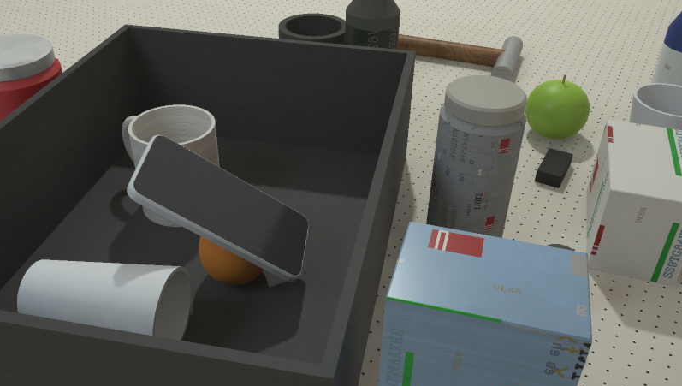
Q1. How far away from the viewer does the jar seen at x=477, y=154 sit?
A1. 49.4 cm

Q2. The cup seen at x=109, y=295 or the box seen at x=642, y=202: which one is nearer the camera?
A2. the cup

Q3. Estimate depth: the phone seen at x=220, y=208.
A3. 48.1 cm

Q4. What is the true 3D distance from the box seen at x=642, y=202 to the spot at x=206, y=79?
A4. 43.1 cm

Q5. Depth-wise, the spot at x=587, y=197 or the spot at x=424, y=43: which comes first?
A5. the spot at x=587, y=197

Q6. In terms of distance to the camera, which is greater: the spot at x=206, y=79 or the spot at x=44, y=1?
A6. the spot at x=44, y=1

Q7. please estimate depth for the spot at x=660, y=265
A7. 53.6 cm

